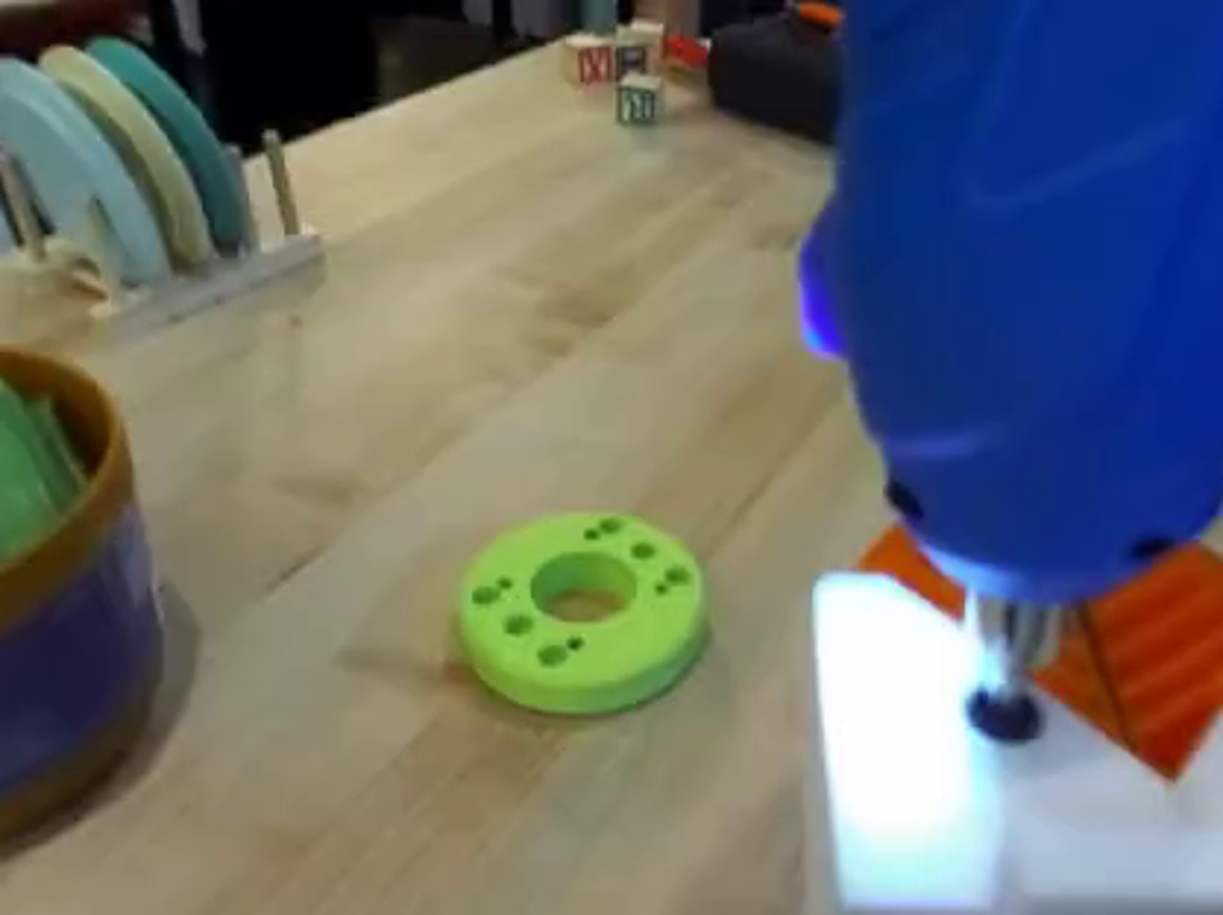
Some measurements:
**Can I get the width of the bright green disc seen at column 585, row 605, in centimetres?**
Around 8.4 centimetres

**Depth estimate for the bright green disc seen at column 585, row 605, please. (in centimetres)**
Around 40.0 centimetres

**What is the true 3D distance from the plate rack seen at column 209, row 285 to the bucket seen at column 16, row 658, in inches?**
Around 12.9 inches

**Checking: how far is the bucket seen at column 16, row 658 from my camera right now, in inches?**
Around 10.8 inches

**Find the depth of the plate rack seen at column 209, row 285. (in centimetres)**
Around 55.5 centimetres

